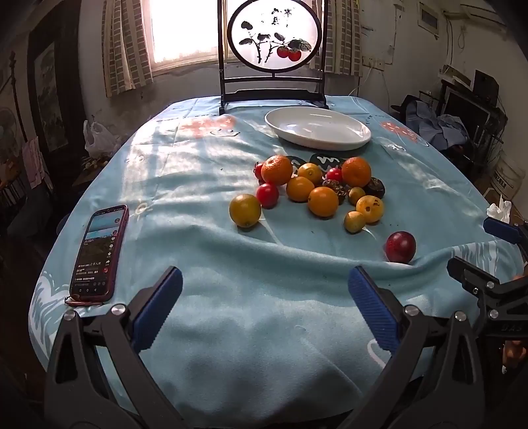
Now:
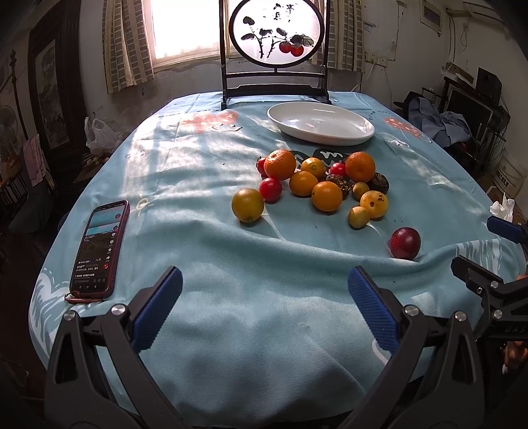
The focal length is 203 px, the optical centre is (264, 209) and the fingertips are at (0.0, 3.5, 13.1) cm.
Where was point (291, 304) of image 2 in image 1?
[287, 307]
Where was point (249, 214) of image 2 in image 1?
[246, 219]
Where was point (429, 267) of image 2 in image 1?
[424, 270]
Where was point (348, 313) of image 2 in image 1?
[343, 316]
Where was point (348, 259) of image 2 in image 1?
[344, 263]
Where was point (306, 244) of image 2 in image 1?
[302, 249]
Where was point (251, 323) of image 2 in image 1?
[248, 326]
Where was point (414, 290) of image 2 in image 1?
[409, 293]
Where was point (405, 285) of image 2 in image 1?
[400, 288]
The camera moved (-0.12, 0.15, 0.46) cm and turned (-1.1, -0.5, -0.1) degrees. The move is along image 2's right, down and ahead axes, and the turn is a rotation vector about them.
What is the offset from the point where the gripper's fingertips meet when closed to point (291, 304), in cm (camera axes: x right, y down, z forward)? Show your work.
Same point in image 1: (287, 307)
Lens distortion: small
Without the rotation = (287, 307) rotated by (1.1, 0.5, 0.1) degrees = (288, 302)
Disparity in x = 288 - 291 = -3 px, too small to triangulate
Depth ~ 16.1 cm
Right of the camera ~ 2.3 cm
Down from the camera ~ 8.2 cm
From the fingertips = (right, down, depth) - fingertips = (2.3, 8.2, 16.1) - (0.0, 3.5, 13.1) = (2.3, 4.7, 3.0) cm
Is that point where the fingertips would close? no
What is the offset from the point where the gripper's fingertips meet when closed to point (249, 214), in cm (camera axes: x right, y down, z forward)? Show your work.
Same point in image 1: (246, 219)
Lens distortion: small
Without the rotation = (246, 219) rotated by (1.1, 0.5, 0.1) degrees = (248, 215)
Disparity in x = 248 - 249 = -1 px, too small to triangulate
Depth ~ 22.7 cm
Right of the camera = (x - centre x) * depth / focal length = (249 - 264) * 22.7 / 203 = -1.7 cm
Down from the camera = (y - centre y) * depth / focal length = (214 - 209) * 22.7 / 203 = 0.6 cm
From the fingertips = (right, down, depth) - fingertips = (-1.7, 0.6, 22.7) - (0.0, 3.5, 13.1) = (-1.7, -2.9, 9.6) cm
Is that point where the fingertips would close? no
